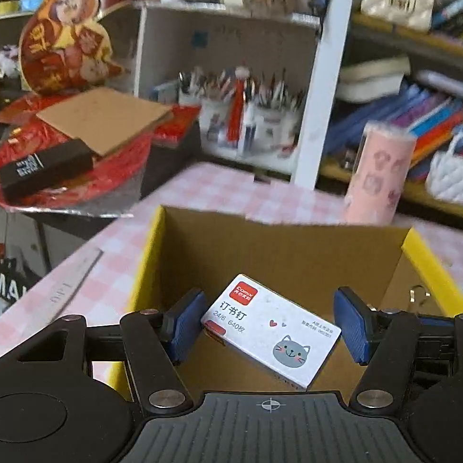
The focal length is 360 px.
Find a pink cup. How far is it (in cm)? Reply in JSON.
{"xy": [386, 150], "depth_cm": 49.7}
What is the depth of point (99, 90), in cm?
71.3
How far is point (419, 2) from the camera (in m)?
0.489
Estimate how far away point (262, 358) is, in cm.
12.6
